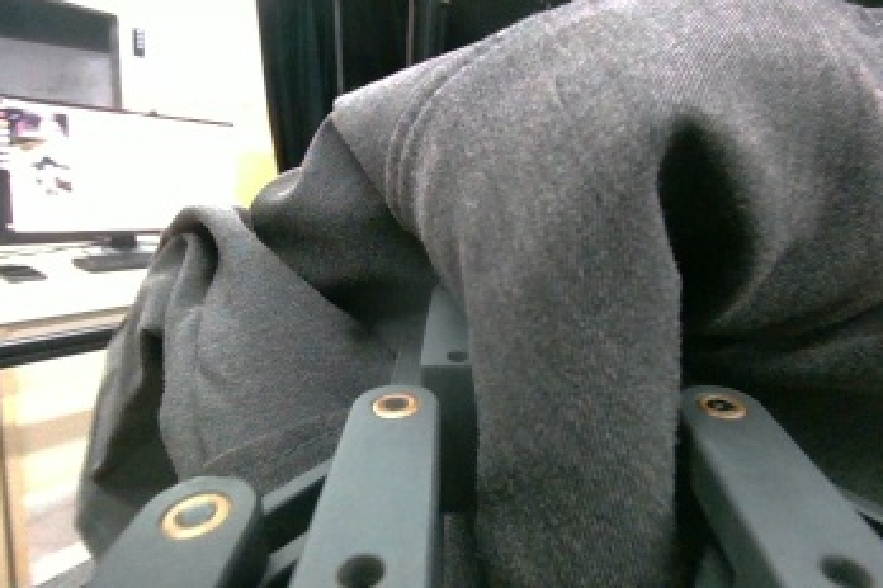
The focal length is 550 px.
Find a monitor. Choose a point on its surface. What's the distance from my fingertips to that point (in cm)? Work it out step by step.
Where the fingertips would meet: at (524, 315), depth ~ 11.2 cm
Monitor: at (105, 168), depth ~ 156.9 cm
Ahead = object depth - fingertip depth = 156.9 - 11.2 = 145.7 cm
Right of the fingertips ~ -106.6 cm
Down from the fingertips ~ -33.6 cm
Straight-line distance = sqrt(ahead**2 + right**2 + down**2) = sqrt(145.7**2 + (-106.6)**2 + (-33.6)**2) = 183.6 cm
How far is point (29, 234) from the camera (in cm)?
143.5
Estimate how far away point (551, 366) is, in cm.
6.9
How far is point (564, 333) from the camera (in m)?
0.07
